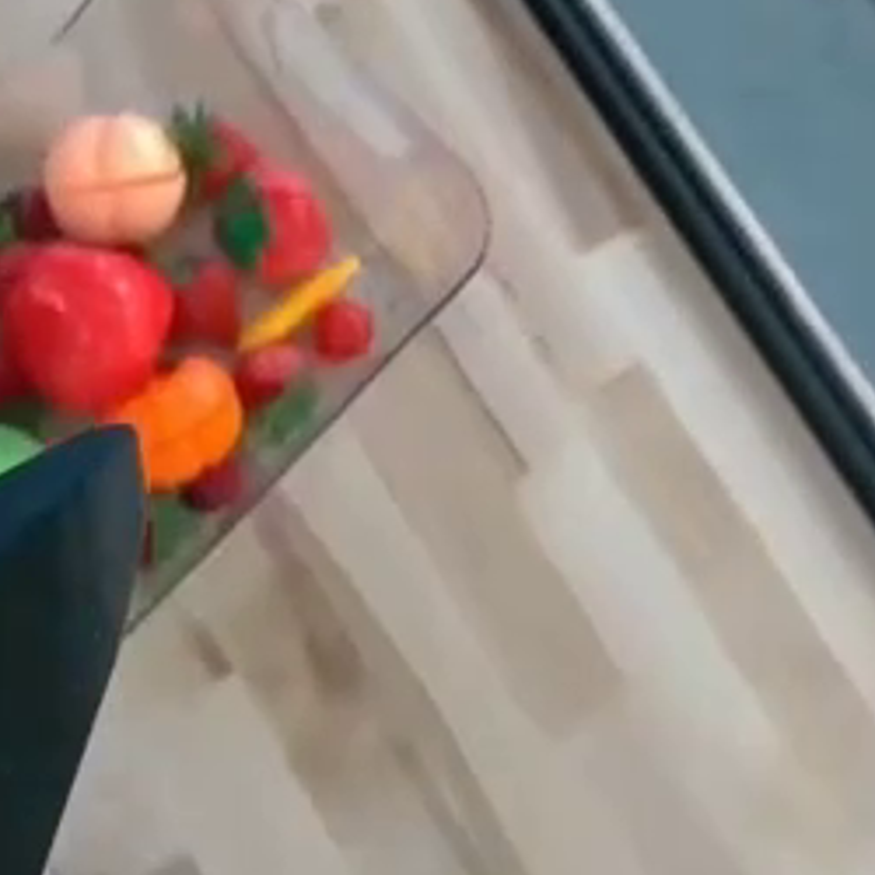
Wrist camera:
the red toy fruit near 89,299 width, estimated ... 5.4 centimeters
depth to the red toy fruit near 89,299 ... 40.1 centimeters
